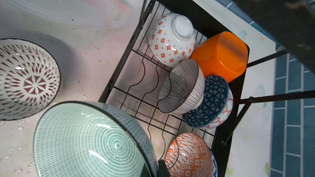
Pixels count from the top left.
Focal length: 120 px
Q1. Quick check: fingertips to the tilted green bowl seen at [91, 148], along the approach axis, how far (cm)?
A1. about 3.2 centimeters

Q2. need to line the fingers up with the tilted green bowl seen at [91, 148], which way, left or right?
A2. left

